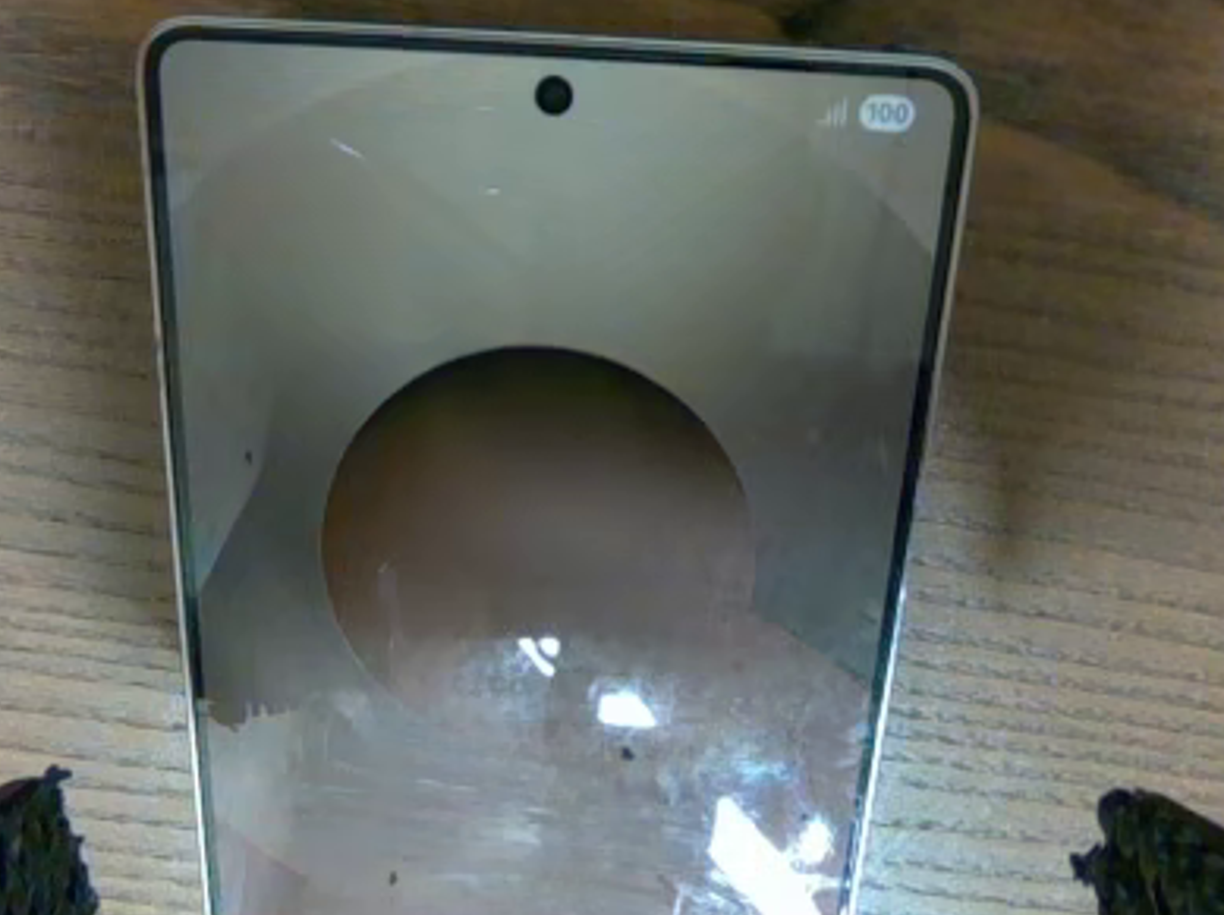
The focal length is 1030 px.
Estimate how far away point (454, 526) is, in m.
0.106
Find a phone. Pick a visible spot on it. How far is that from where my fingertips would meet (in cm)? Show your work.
Where the fingertips would meet: pixel (602, 848), depth ~ 9.5 cm
Phone: pixel (552, 262), depth ~ 9.8 cm
Forward = object depth - fingertip depth = 9.8 - 9.5 = 0.3 cm
Right of the fingertips ~ -0.5 cm
Down from the fingertips ~ -5.5 cm
Total distance = sqrt(forward**2 + right**2 + down**2) = sqrt(0.3**2 + (-0.5)**2 + (-5.5)**2) = 5.5 cm
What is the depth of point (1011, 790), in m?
0.127
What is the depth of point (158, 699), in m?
0.123
